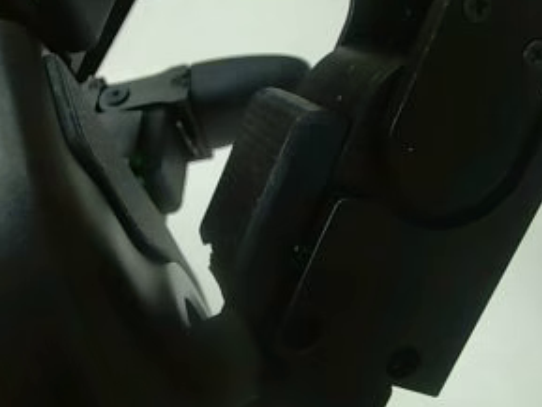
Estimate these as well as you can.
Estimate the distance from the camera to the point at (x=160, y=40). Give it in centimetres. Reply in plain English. As far as I can tell, the point at (x=160, y=40) is 44.0 centimetres from the camera.
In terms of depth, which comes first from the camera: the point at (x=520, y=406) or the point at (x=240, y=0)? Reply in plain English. Of the point at (x=520, y=406) and the point at (x=240, y=0), the lower depth value goes to the point at (x=520, y=406).
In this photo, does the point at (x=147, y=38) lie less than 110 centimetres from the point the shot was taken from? Yes
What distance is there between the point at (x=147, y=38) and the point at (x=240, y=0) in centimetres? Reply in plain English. The real-world distance between the point at (x=147, y=38) and the point at (x=240, y=0) is approximately 12.1 centimetres.
